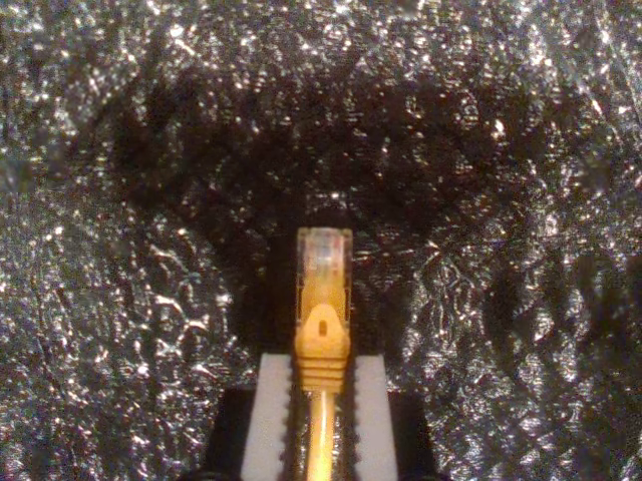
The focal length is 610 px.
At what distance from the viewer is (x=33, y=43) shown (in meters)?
0.12

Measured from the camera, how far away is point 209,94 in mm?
124

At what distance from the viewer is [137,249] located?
135 millimetres

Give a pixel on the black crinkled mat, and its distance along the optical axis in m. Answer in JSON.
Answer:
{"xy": [120, 199], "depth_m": 0.131}

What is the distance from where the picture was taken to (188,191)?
132 millimetres

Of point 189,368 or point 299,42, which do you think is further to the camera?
point 189,368

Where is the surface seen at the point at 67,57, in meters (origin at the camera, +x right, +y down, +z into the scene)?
(-0.050, -0.035, 0.118)

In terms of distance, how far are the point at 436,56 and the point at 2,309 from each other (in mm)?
109

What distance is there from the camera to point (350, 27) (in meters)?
0.12

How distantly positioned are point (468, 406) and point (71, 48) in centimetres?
12.4

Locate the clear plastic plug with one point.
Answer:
[324,258]

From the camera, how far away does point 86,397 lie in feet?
0.49

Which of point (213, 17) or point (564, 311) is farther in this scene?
point (564, 311)

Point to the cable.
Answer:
[322,320]

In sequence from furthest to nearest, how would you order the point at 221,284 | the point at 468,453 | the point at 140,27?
the point at 468,453
the point at 221,284
the point at 140,27

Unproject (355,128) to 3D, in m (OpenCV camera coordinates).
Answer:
(0.006, -0.023, 0.130)

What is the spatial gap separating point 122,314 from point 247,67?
0.06m

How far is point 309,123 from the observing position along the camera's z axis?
0.421 ft

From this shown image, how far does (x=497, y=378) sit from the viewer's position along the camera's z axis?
15.6 centimetres

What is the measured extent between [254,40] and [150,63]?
21mm
